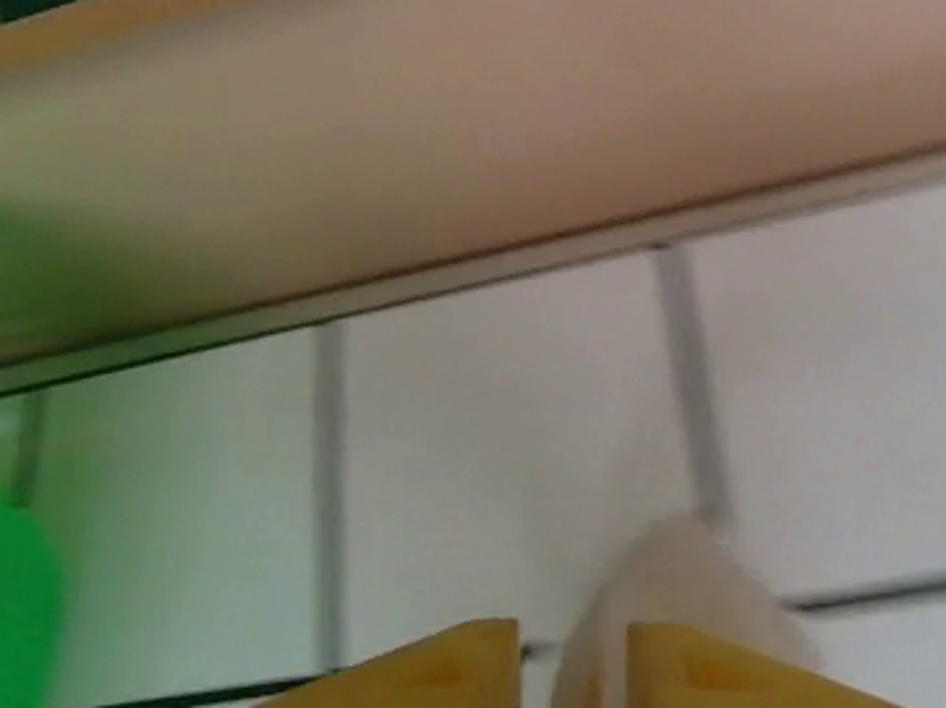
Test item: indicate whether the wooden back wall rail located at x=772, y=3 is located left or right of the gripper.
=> Right
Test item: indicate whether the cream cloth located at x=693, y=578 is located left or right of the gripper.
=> Right
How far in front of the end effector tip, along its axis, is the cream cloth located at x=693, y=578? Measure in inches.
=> 4.4 inches
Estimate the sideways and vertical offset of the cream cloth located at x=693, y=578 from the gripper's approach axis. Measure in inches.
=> Right by 1.1 inches and down by 3.5 inches
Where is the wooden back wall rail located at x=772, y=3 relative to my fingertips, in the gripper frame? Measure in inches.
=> Right by 1.7 inches, up by 1.2 inches and forward by 6.2 inches
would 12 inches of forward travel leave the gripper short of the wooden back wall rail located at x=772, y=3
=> No
